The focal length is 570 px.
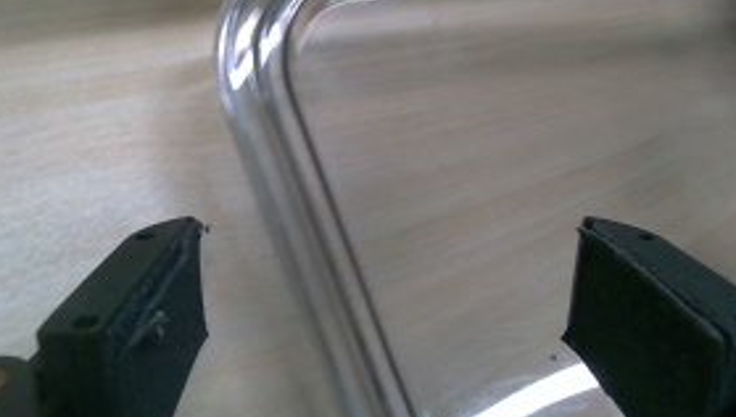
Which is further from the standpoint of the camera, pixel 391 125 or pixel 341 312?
pixel 391 125

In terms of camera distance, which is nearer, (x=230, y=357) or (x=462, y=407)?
(x=230, y=357)

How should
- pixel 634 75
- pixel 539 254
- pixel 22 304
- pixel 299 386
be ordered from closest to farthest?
pixel 22 304 → pixel 299 386 → pixel 539 254 → pixel 634 75

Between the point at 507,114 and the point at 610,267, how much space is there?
3.38 inches

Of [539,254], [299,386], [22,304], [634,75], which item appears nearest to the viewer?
[22,304]

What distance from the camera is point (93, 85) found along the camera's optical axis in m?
0.101

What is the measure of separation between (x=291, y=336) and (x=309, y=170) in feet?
0.117

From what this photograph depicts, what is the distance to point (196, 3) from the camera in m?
0.119

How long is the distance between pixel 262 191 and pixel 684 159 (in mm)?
168

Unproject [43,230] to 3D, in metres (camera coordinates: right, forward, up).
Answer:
(-0.053, 0.089, -0.004)

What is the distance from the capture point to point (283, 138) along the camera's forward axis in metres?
0.121

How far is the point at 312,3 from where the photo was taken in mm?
138

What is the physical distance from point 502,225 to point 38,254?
107 millimetres

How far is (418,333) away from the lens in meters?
0.124

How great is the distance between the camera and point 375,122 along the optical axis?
0.137 m

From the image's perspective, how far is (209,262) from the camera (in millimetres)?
103

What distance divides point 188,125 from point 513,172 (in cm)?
8.9

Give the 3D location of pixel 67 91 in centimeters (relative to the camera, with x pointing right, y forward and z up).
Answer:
(-5.4, 9.9, 2.1)

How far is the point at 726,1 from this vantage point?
11.36 inches

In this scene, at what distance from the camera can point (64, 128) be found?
0.316ft

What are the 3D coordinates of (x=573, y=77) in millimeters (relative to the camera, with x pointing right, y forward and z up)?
(66, 190, 42)

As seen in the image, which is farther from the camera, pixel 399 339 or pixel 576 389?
pixel 576 389
